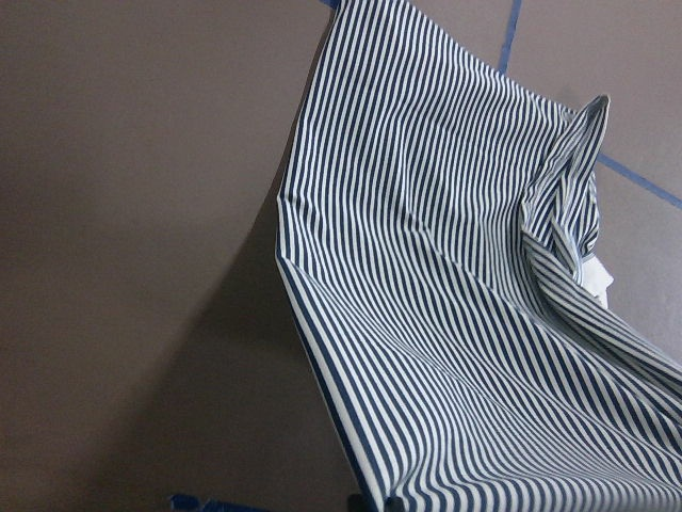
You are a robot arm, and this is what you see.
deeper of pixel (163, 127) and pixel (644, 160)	Pixel (644, 160)
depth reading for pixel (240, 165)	374 millimeters
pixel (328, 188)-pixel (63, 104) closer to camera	Pixel (63, 104)
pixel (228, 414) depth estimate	358 millimeters
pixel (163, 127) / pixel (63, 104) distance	65 millimeters
